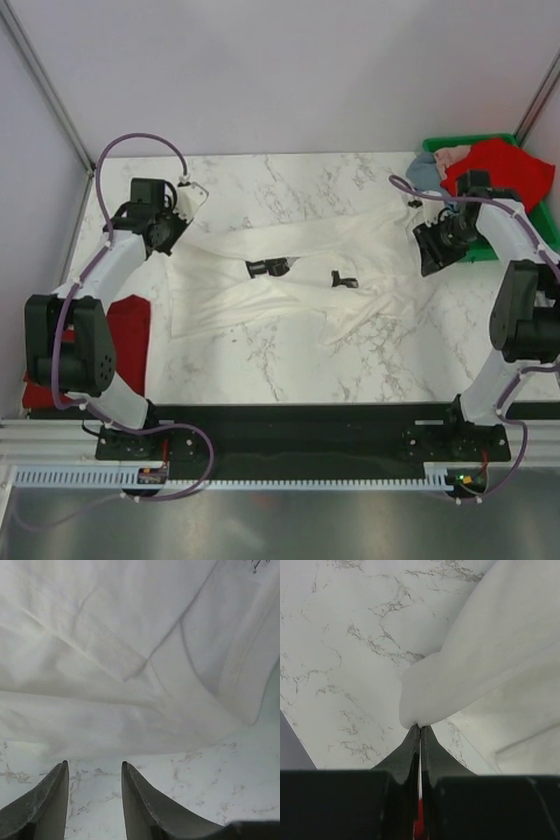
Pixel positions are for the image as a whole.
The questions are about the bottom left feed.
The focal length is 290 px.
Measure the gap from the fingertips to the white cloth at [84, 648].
3.5 inches away.
